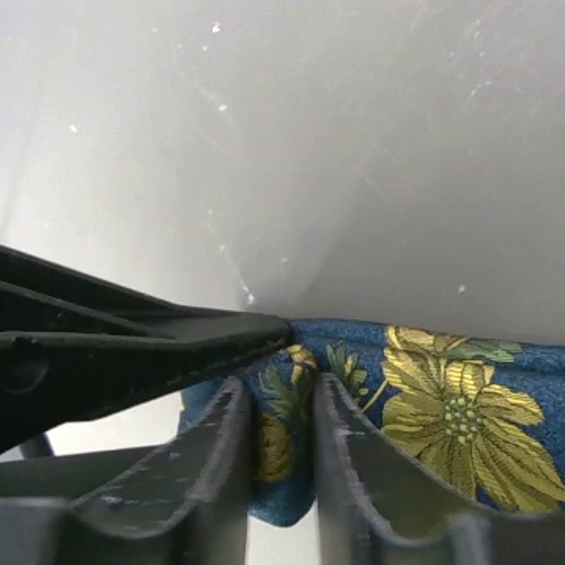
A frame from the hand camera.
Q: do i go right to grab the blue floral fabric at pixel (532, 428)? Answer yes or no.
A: Yes
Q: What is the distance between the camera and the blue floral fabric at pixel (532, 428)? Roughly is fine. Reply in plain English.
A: It's roughly 107 millimetres from the lens.
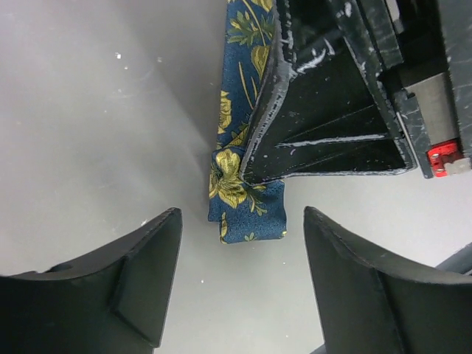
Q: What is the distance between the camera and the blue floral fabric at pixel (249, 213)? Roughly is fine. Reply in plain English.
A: It's roughly 158 millimetres from the lens.
